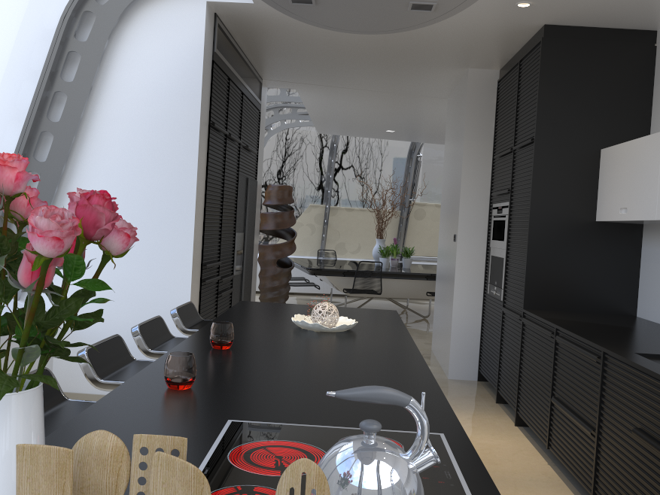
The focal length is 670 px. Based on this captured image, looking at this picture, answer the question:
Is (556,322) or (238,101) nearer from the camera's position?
(556,322)

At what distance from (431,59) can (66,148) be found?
317cm

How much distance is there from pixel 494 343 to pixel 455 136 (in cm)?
223

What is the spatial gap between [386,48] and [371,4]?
13.6ft

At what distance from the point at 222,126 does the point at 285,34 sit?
2.98 feet

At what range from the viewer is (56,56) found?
15.3 ft

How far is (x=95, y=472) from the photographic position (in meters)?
0.69

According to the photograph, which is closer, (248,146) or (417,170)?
(248,146)

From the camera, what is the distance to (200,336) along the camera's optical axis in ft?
9.65

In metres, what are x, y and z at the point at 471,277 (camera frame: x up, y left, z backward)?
(-0.28, -1.32, -6.21)

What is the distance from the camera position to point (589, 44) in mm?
4725

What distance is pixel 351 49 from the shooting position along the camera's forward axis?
18.9 ft

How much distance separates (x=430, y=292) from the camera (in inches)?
389

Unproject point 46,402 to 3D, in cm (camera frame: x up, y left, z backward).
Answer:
(-49, 90, -214)

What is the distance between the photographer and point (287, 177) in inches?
497

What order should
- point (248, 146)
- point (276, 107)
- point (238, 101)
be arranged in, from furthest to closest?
point (276, 107)
point (248, 146)
point (238, 101)

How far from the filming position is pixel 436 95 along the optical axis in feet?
24.5

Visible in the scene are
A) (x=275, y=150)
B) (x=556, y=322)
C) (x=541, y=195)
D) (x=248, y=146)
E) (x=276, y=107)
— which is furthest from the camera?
(x=275, y=150)

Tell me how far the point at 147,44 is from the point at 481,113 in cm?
305

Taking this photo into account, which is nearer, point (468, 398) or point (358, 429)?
point (358, 429)

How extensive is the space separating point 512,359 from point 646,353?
189cm

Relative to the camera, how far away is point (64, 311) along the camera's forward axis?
85 cm

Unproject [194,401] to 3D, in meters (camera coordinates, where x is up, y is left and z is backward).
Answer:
(-0.44, 0.39, -1.91)
